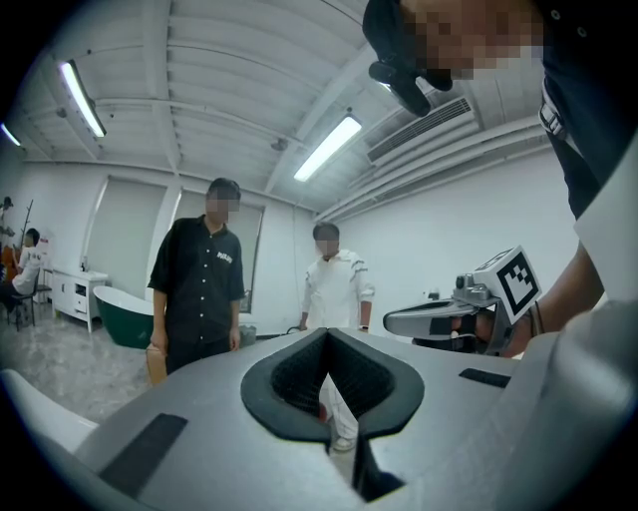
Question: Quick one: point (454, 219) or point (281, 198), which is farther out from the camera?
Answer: Point (281, 198)

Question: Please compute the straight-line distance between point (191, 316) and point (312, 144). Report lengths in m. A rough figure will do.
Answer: 2.1 meters

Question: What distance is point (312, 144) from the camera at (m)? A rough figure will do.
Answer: 1.6 meters

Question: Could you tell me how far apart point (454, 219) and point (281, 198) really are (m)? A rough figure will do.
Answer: 2.8 meters

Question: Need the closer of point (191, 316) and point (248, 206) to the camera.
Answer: Point (191, 316)

